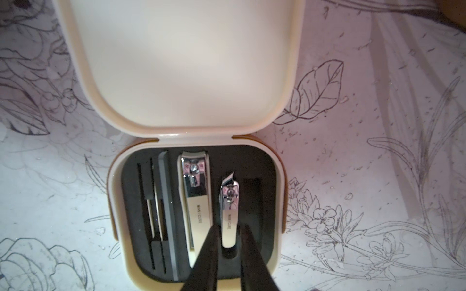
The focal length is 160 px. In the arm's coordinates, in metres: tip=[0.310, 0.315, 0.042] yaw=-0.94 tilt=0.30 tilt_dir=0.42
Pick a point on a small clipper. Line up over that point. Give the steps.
Small clipper: at (230, 186)
Going straight down, the gripper lands at: (229, 219)
Offset right in the image ≈ 0.002 m
Offset up in the image ≈ 0.022 m
Image right, in the arm's axes = (cos(yaw), sin(yaw)) = (cos(-0.94), sin(-0.94)) = (0.590, -0.808)
Image up, in the arm's axes = (-sin(yaw), cos(yaw)) = (0.808, 0.590)
Move = offset right × image right + offset up × image up = 0.002 × (0.590, -0.808) + 0.022 × (0.808, 0.590) = (0.019, 0.011) m
New position = tip + move = (0.310, 0.315) + (0.019, 0.011) = (0.329, 0.326) m
Distance to move = √(0.019² + 0.011²) = 0.022 m
Lined up already (within 0.02 m)? 0.022 ≥ 0.02, so no
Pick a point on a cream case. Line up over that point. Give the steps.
Cream case: at (187, 69)
Going straight down, the gripper lands at: (229, 219)
Offset right in the image ≈ -0.023 m
Offset up in the image ≈ 0.086 m
Image right, in the arm's axes = (cos(yaw), sin(yaw)) = (cos(-0.94), sin(-0.94)) = (0.590, -0.808)
Image up, in the arm's axes = (-sin(yaw), cos(yaw)) = (0.808, 0.590)
Move = offset right × image right + offset up × image up = -0.023 × (0.590, -0.808) + 0.086 × (0.808, 0.590) = (0.056, 0.069) m
New position = tip + move = (0.310, 0.315) + (0.056, 0.069) = (0.366, 0.384) m
Distance to move = √(0.056² + 0.069²) = 0.089 m
Lined up already (within 0.02 m)? 0.089 ≥ 0.02, so no
